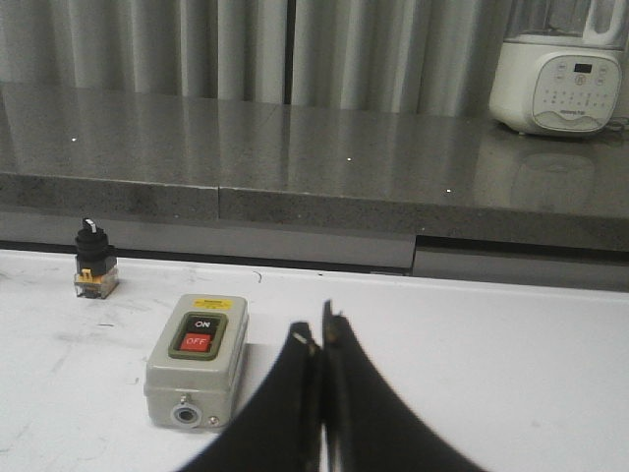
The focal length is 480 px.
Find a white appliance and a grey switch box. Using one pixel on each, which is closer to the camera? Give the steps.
White appliance: at (560, 74), depth ≈ 83.3 cm
Grey switch box: at (197, 359), depth ≈ 32.6 cm
Compare the depths: 32.6 < 83.3
Answer: grey switch box
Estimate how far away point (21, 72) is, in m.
1.101
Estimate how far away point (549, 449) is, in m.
0.340
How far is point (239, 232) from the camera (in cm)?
55.1
